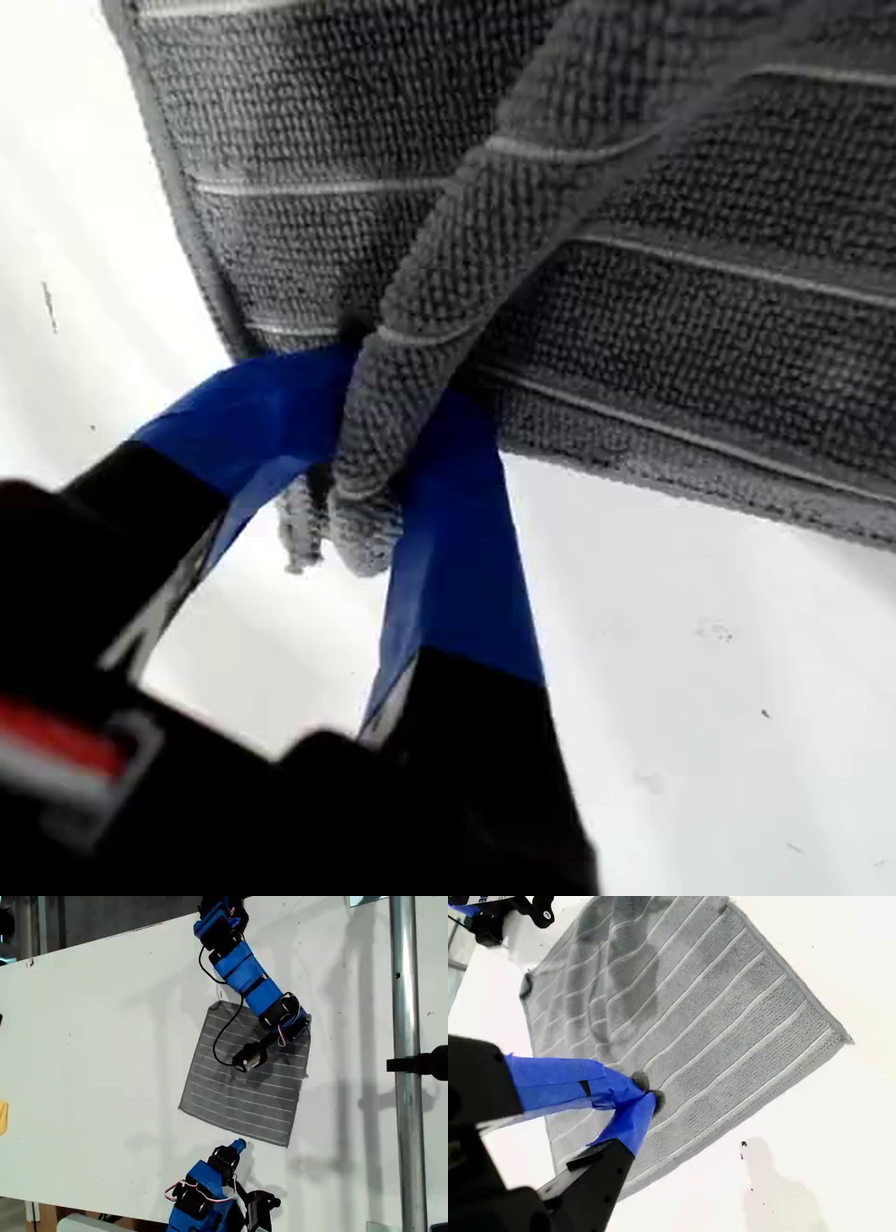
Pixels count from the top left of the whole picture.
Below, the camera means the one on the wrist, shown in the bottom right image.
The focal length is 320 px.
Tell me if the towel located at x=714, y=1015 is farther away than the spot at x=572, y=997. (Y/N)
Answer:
N.
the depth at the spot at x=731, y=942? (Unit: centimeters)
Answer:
23.7 centimeters, roughly.
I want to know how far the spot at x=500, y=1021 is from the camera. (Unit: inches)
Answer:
Approximately 19.1 inches.
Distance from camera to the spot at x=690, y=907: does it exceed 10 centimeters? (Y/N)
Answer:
Y.
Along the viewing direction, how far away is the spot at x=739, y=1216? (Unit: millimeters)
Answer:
The depth is 207 millimeters.
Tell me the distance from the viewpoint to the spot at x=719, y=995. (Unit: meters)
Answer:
About 0.240 meters from the camera.
